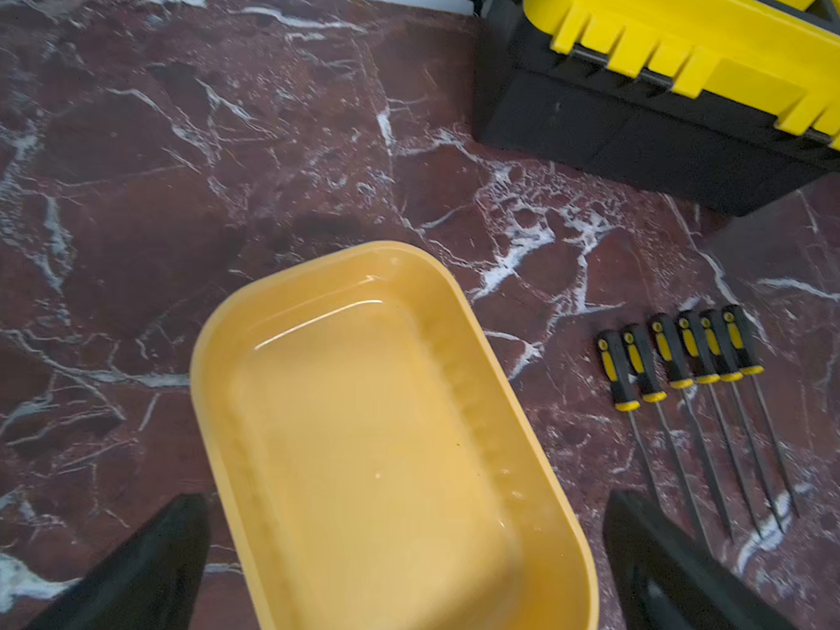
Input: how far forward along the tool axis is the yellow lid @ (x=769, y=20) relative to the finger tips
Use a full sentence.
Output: To be level with the yellow lid @ (x=769, y=20), the gripper must still advance 261mm.
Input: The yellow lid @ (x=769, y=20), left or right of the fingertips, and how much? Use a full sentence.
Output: Measured sideways from the fingers, the position of the yellow lid @ (x=769, y=20) is 246mm right.
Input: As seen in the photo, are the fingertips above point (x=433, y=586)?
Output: Yes.
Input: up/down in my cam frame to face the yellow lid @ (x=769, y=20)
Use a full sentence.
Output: To aim directly at the yellow lid @ (x=769, y=20), the end effector must shift, in its own camera frame, up.
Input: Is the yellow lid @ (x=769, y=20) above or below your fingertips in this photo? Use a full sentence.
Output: The yellow lid @ (x=769, y=20) appears above the fingertips in the photo.
